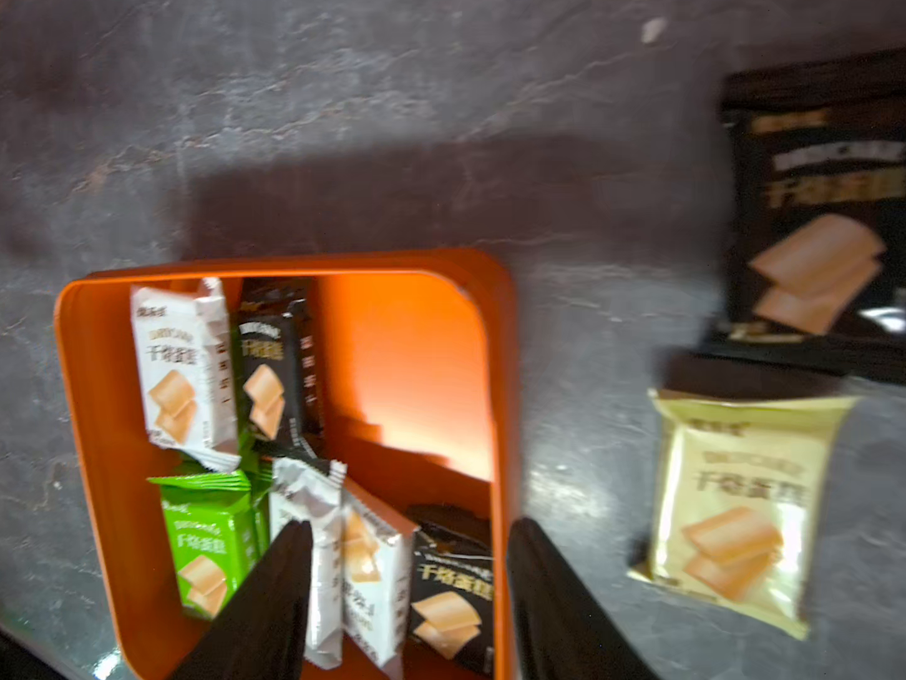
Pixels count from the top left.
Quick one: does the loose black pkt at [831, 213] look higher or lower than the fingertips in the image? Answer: higher
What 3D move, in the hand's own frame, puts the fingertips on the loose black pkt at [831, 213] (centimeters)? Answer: right: 12.1 cm / up: 5.7 cm / forward: 5.7 cm
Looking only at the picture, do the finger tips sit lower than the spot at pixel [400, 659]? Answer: no
